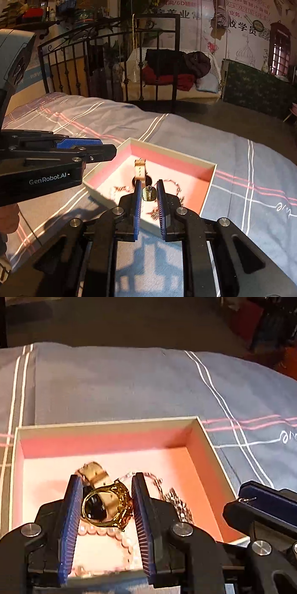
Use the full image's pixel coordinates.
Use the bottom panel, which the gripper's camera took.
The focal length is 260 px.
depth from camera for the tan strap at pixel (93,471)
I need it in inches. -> The camera is 8.4 in from the tan strap at pixel (93,471).
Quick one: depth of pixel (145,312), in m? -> Close to 1.873 m.
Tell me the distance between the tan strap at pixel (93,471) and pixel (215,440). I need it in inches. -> About 7.9 in, straight-line.
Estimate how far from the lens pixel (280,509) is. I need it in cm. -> It's about 12.8 cm away.
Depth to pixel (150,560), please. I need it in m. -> Estimated at 0.075 m.
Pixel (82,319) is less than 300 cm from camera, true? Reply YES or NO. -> YES
